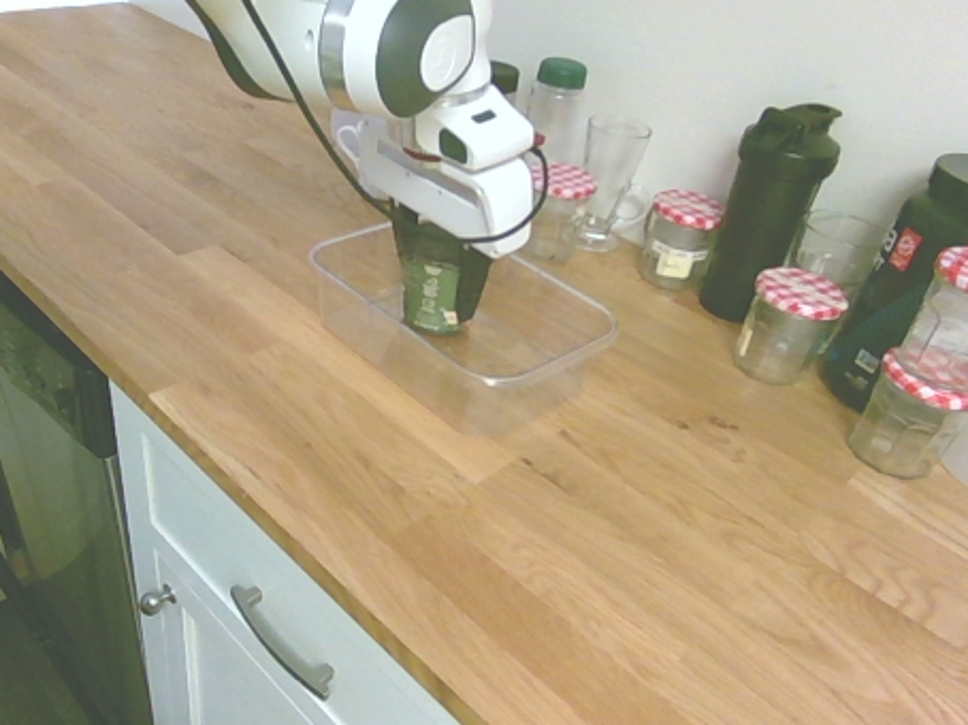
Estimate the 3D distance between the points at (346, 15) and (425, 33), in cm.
5.3
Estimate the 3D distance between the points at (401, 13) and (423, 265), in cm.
32.2
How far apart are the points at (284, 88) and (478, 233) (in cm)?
19.6
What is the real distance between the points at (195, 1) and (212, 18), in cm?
1.8
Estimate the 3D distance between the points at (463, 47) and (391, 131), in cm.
12.6
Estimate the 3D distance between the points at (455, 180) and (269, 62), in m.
0.18
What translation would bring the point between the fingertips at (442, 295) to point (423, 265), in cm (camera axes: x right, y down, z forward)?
-1.8, -3.2, 1.5
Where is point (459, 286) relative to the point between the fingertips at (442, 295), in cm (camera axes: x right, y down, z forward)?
1.2, -0.1, -5.3
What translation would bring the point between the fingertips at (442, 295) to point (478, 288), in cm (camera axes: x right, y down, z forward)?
3.0, 0.0, -5.1
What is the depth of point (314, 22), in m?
0.56
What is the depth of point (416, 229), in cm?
80.4
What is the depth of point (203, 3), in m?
0.55
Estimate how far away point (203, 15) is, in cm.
57.2
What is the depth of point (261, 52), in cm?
58.5
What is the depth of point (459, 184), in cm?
69.3
